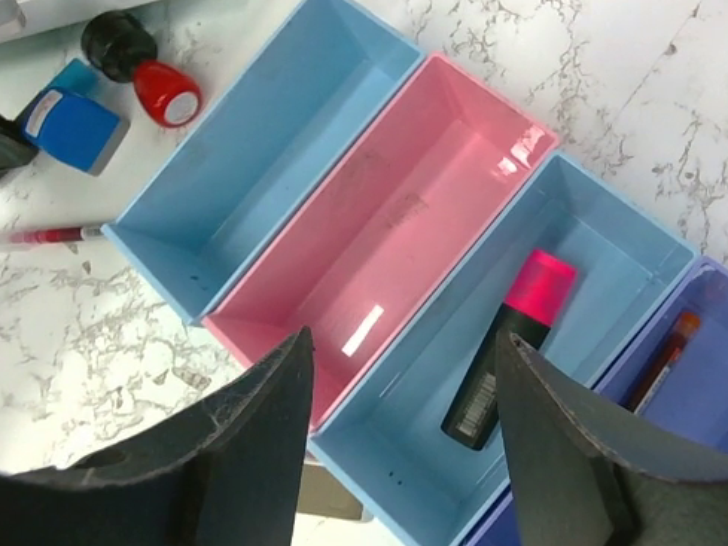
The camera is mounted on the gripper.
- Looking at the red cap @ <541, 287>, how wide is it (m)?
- Roughly 0.026 metres.
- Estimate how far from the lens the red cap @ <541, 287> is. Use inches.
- Roughly 11.5 inches from the viewpoint.
